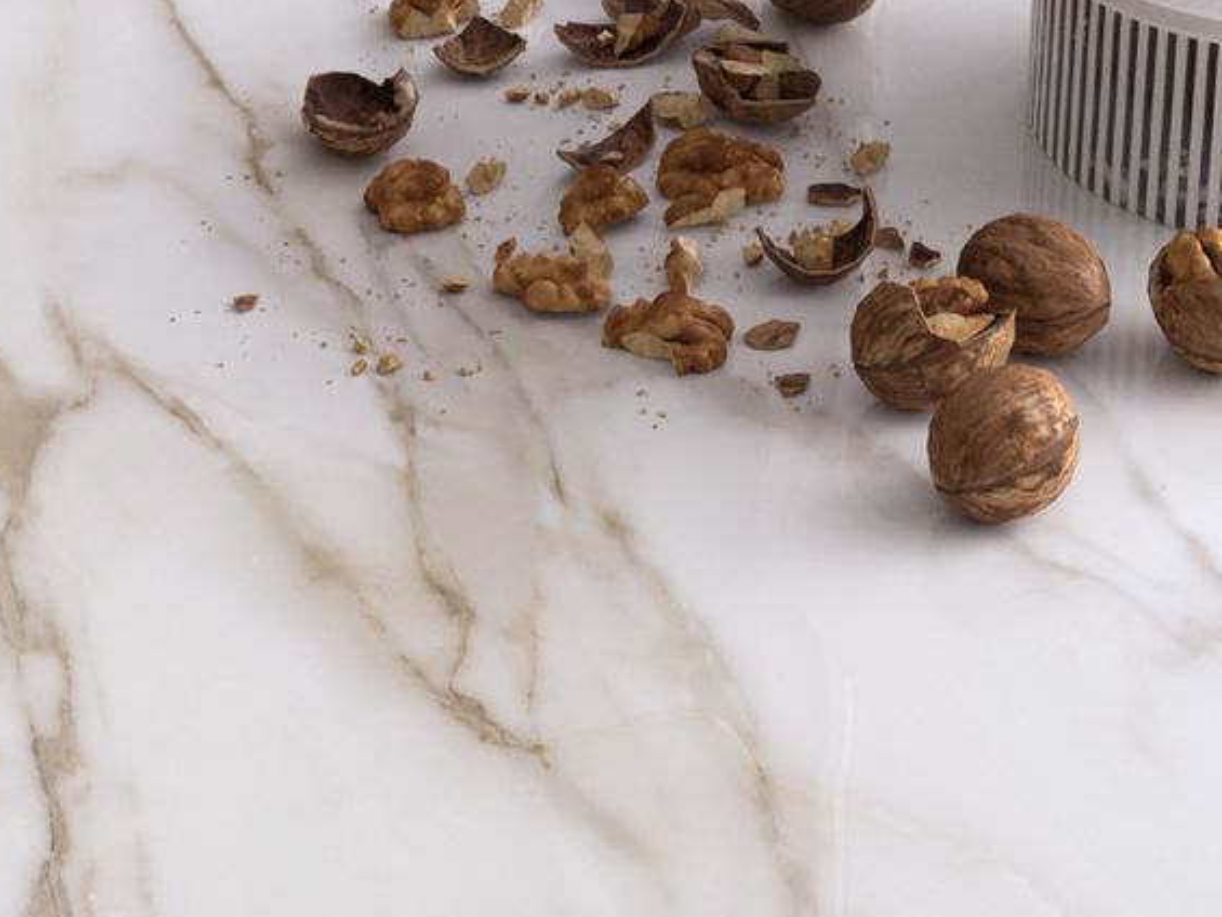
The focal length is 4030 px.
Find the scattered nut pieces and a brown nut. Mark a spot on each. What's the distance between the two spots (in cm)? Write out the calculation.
Scattered nut pieces: at (673, 331), depth ≈ 96.1 cm
Brown nut: at (1041, 282), depth ≈ 94.3 cm
Gap in the image plane ≈ 8.6 cm
Depth gap = 96.1 − 94.3 = 1.8 cm
Total distance = √(gap in the image plane² + depth gap²) = √(8.6² + 1.8²) = 8.8 cm
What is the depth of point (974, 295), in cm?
94.2
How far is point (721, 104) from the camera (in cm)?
104.9
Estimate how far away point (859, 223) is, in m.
0.986
